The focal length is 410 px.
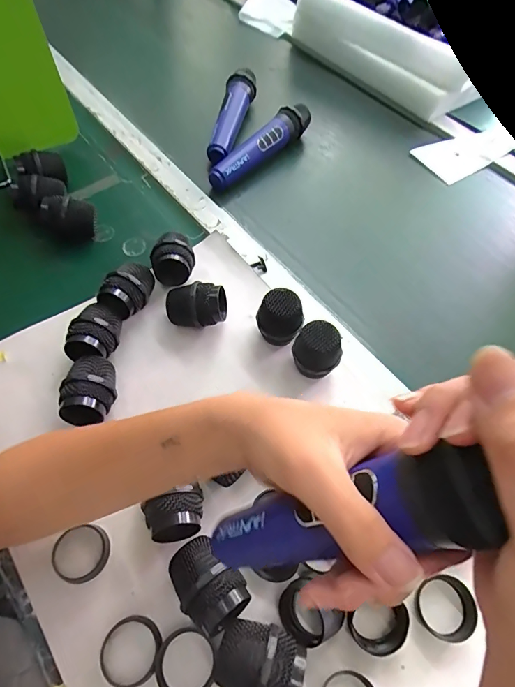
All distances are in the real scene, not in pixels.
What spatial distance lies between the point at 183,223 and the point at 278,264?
0.14 metres

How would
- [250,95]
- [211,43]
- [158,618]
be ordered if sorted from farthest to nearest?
[211,43] → [250,95] → [158,618]

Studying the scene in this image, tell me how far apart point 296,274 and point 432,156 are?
13.27 inches

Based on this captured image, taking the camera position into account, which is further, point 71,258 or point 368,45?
point 368,45

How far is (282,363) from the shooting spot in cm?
44.0

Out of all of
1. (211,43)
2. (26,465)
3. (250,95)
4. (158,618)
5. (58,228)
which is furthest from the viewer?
(211,43)

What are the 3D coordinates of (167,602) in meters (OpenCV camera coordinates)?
(-0.072, 0.206, 0.324)

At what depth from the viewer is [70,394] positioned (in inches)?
14.31

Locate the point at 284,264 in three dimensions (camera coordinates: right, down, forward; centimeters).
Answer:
(3.4, -10.1, 51.6)

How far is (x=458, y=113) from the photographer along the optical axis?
0.69m

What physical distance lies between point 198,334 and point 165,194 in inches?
9.65

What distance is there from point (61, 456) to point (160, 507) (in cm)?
9.1

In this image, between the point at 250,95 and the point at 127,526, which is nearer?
the point at 127,526

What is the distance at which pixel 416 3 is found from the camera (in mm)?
690

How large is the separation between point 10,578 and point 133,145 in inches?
22.08

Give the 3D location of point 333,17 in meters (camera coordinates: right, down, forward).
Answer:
(0.137, -0.587, 0.731)

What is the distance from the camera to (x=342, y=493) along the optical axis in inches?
6.36

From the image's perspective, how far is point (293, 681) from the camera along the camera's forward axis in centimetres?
26.7

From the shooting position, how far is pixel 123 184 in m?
0.58

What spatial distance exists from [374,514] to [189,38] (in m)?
1.20

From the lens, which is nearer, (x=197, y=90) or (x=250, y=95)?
(x=250, y=95)

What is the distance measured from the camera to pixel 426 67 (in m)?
0.66

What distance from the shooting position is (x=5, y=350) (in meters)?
0.43
